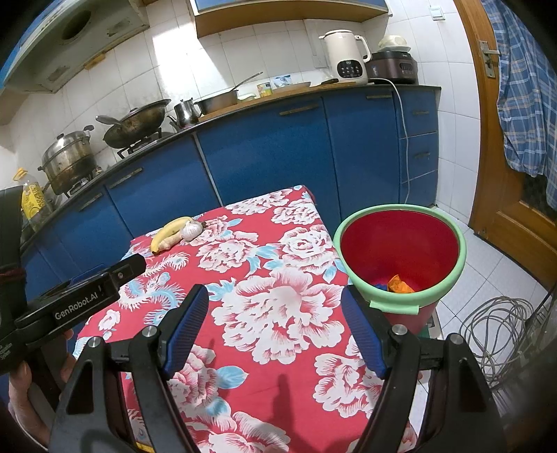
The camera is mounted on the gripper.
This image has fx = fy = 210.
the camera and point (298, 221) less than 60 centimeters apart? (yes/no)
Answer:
yes
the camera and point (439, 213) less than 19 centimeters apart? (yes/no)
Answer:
no
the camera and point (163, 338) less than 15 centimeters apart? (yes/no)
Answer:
yes
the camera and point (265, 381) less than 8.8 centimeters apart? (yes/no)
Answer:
no
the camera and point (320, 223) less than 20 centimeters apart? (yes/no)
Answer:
no
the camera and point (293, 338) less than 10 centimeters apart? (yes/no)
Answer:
no
